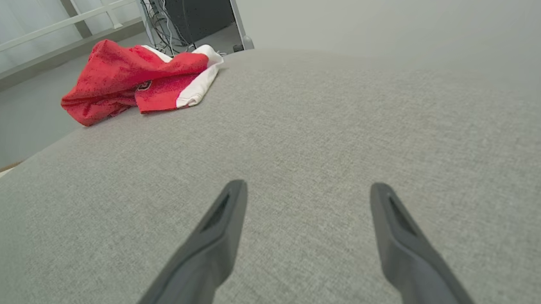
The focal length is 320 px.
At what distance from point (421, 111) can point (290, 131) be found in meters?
0.115

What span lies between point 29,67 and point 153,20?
3.477ft

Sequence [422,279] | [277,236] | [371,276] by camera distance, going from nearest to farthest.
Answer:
[422,279]
[371,276]
[277,236]

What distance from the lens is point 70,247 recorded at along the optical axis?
237 millimetres

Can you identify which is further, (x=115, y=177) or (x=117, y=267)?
(x=115, y=177)

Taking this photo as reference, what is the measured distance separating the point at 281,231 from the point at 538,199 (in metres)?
0.148

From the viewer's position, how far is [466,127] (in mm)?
223

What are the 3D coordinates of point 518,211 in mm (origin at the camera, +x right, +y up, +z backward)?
(134, -32, -152)

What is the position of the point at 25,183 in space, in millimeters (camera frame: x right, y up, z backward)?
(-250, -33, -349)

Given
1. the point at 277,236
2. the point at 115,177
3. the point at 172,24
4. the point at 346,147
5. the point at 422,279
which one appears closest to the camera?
the point at 422,279

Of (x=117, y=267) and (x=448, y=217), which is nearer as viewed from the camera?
(x=448, y=217)

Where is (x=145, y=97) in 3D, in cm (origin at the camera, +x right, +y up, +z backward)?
(-14.9, 6.5, -40.7)

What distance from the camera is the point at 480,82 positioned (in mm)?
285

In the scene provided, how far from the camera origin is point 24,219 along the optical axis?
0.290 meters

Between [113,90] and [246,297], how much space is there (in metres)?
0.350

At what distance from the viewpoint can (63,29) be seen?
2269mm

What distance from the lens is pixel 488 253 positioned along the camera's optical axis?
5.49 inches

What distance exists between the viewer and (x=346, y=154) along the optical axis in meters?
0.233

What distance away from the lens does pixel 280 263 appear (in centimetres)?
17.1

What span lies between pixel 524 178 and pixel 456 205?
0.048 m

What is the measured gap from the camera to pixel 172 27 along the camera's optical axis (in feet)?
5.456

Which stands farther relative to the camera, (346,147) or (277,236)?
(346,147)

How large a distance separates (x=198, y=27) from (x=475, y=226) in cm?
180.5
